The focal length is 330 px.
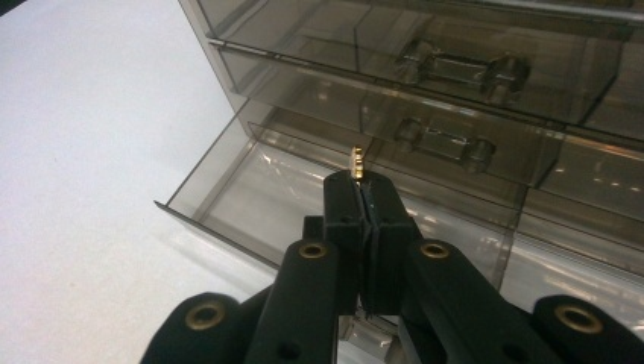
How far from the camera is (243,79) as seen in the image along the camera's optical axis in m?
0.160

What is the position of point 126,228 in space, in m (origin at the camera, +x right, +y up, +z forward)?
(-0.111, -0.026, 0.187)

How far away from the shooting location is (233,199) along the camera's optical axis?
18.5 centimetres

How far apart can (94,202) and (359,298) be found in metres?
0.189

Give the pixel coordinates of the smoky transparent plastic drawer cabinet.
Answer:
[488, 69]

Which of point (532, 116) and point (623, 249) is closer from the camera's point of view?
point (532, 116)

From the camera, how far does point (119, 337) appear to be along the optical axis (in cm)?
15.4

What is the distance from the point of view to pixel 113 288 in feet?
0.551

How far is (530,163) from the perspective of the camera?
4.39 inches

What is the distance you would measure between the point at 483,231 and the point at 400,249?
0.092 meters

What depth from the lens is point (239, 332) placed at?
57mm

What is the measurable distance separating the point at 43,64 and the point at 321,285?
0.375 meters

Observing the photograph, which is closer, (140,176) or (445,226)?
(445,226)

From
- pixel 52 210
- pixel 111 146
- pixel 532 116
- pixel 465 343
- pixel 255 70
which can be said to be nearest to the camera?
pixel 465 343

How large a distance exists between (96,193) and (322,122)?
0.493 ft

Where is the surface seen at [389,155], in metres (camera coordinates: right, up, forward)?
(0.036, 0.014, 0.171)

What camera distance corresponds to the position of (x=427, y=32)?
0.094 metres

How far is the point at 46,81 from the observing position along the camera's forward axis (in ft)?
0.936
